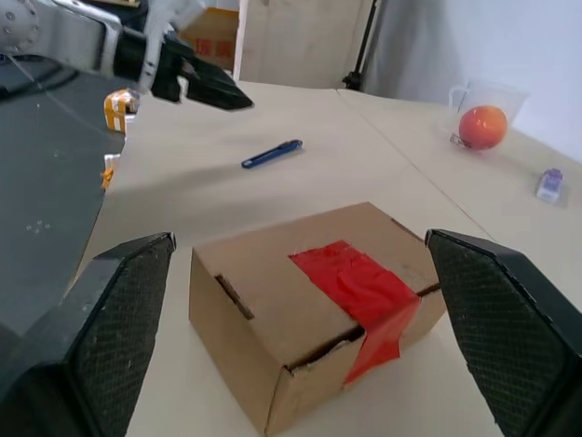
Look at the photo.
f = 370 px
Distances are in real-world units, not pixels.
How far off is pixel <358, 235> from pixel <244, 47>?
roughly 1093 mm
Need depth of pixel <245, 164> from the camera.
443 mm or so.
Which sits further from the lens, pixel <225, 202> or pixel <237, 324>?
Farther: pixel <225, 202>
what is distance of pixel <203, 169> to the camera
About 426 mm from the camera.
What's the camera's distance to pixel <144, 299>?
80 mm or so.
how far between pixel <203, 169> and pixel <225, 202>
Best guess: 75 mm.
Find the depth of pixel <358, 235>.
It's roughly 251 mm from the lens.
